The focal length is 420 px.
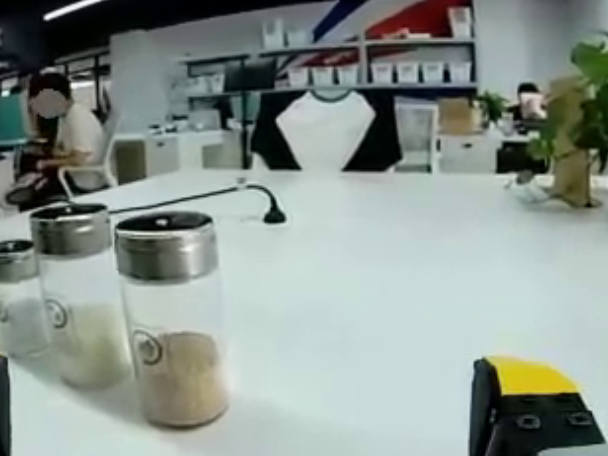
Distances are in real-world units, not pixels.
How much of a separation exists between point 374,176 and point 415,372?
88.4 cm

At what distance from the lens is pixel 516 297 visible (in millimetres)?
375

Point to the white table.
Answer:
(403,354)

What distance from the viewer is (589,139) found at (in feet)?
2.093

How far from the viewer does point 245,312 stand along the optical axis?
0.372m

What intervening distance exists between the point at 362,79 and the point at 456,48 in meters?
1.294

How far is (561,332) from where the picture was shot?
11.80 inches

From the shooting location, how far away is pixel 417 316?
35.5 cm

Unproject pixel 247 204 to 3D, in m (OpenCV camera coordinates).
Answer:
(-0.111, -0.047, 0.821)

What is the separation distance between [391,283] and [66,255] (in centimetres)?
31.7

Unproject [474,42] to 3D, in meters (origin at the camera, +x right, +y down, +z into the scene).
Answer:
(2.181, -2.178, 4.469)

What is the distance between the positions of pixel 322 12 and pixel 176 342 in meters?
5.527

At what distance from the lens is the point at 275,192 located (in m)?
0.946

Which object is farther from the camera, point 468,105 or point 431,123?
point 468,105

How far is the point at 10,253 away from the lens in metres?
0.245

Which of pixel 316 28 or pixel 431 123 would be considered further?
pixel 316 28

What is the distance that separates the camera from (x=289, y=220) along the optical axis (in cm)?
69.6

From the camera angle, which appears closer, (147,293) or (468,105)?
(147,293)
